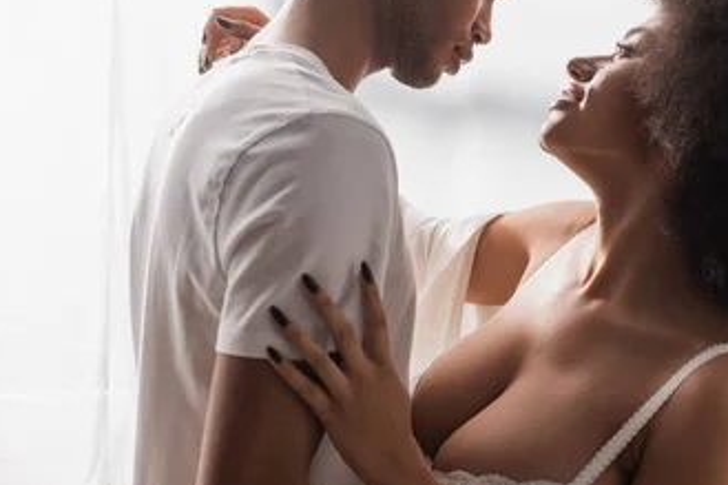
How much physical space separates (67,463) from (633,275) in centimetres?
106

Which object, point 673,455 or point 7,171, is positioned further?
point 7,171

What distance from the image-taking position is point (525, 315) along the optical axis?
72.1 inches

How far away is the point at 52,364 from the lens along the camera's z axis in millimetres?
2394

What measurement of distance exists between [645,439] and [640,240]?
0.28m

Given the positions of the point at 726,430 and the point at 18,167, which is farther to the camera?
the point at 18,167

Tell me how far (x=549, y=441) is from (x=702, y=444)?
0.17 metres

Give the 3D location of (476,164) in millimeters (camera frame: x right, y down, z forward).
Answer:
(202, -138, 2671)

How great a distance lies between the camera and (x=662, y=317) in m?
1.74

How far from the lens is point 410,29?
5.10 feet

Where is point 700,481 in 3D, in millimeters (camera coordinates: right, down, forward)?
(353, 251, 1563)

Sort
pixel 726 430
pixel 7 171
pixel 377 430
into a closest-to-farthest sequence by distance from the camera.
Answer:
pixel 377 430 < pixel 726 430 < pixel 7 171

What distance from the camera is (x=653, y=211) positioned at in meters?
1.80

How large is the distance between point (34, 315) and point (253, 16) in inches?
24.9

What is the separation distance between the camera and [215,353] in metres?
1.42

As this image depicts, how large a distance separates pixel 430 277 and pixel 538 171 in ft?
2.56

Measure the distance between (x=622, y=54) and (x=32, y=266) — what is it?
1029 millimetres

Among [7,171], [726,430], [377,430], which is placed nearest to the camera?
[377,430]

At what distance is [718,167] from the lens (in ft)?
5.71

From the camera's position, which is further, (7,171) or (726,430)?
(7,171)

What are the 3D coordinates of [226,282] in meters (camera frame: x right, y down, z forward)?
(-0.12, 0.04, 1.35)

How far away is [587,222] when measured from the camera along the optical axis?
6.60 ft

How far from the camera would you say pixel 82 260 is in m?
2.39
